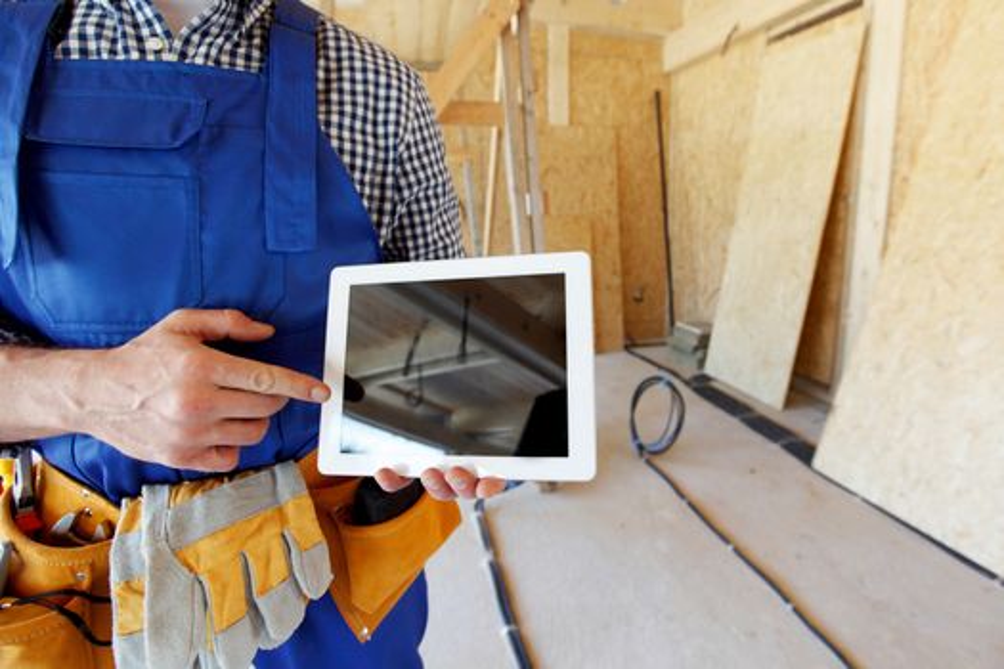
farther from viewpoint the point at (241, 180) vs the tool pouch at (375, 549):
The tool pouch at (375, 549)
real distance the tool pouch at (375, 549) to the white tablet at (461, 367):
216 millimetres
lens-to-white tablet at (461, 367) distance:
573 millimetres
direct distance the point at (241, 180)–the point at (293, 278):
88 millimetres
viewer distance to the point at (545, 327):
548 millimetres
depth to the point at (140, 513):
523 millimetres
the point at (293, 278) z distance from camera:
525 millimetres
